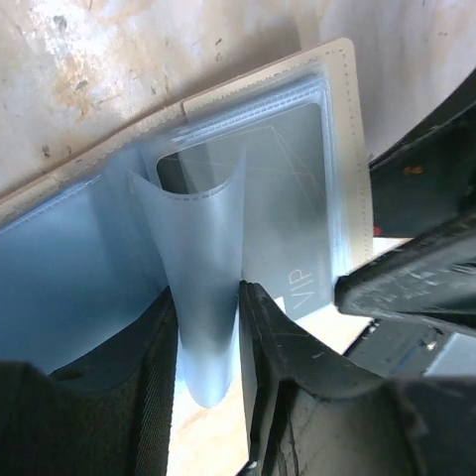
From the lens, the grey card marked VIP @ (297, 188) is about fourteen centimetres away.
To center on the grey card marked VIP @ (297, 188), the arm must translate right.
